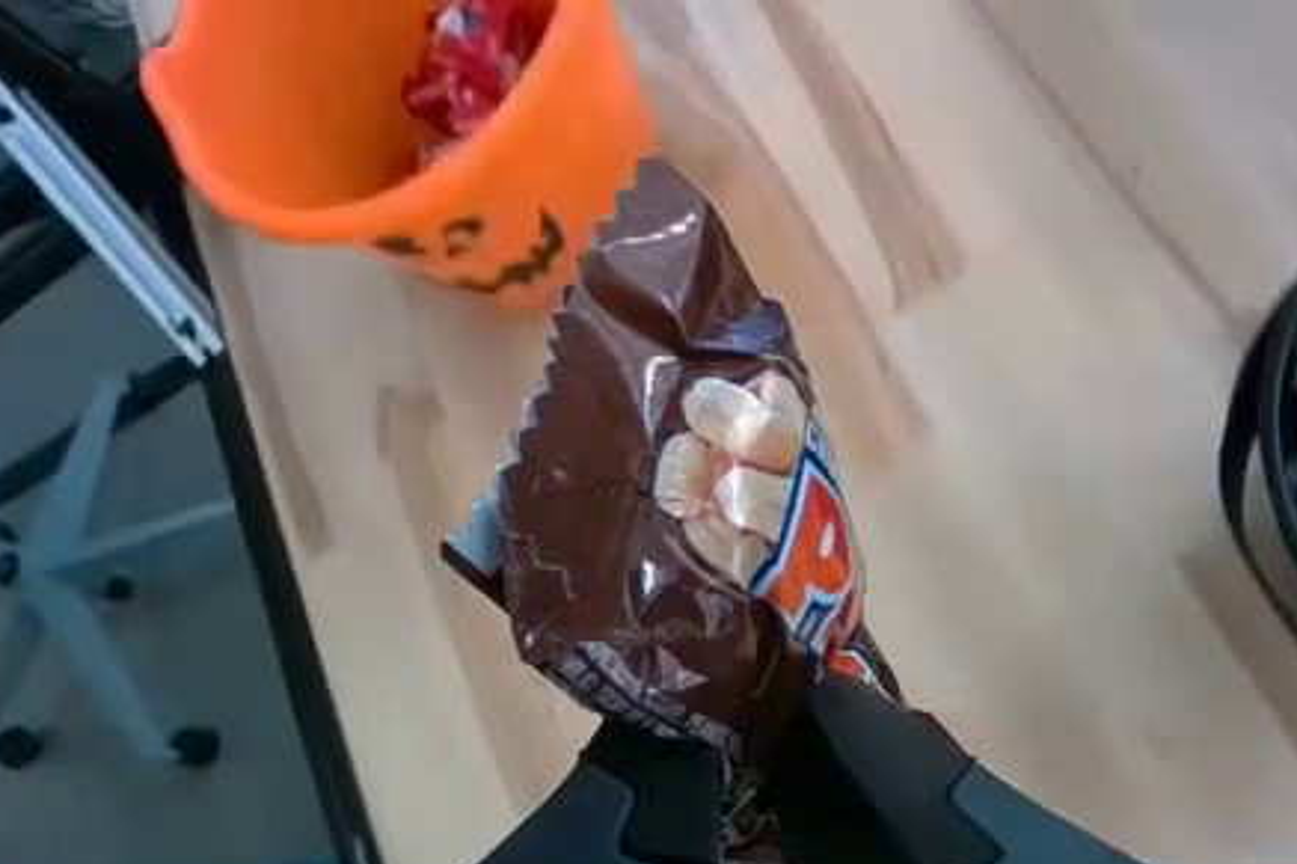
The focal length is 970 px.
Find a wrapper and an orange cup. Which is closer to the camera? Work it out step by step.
Wrapper: at (657, 544), depth ≈ 8.2 cm
Orange cup: at (274, 75), depth ≈ 36.4 cm
Comparison: 8.2 < 36.4
Closer: wrapper
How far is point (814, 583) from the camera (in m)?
0.089
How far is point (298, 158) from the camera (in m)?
0.368
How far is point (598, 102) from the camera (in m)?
0.319
